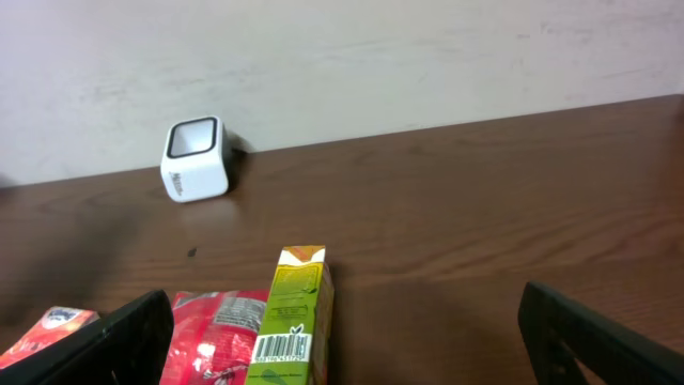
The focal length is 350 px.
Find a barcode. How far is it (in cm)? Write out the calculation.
Location: (281, 348)
Opposite edges: (255, 348), (309, 348)
Apparent size = 309 − 255 = 54 px
Real size ≈ 3.4 cm
Distance = focal length × real size / apparent size = 350 × 3.4 / 54 = 22.0 cm
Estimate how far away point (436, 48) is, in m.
0.539
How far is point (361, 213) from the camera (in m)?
0.423
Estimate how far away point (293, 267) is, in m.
0.278
